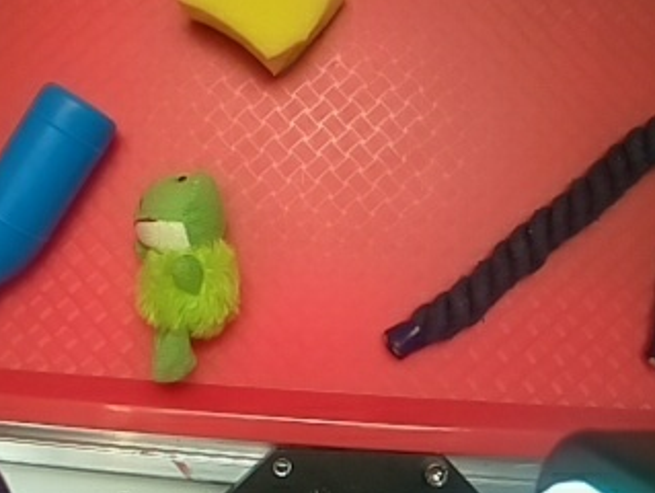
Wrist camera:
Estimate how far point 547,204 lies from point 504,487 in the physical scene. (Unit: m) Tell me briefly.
0.116 metres
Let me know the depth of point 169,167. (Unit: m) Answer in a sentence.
Point 169,167 sits about 0.280 metres away.
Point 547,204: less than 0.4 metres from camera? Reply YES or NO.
YES.
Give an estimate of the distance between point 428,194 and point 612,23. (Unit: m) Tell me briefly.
Roughly 0.111 metres.
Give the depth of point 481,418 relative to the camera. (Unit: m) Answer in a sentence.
It's about 0.270 metres away.
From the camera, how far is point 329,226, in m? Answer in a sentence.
The depth is 0.282 metres.
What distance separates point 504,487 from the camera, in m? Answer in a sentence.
It's 0.270 metres away.
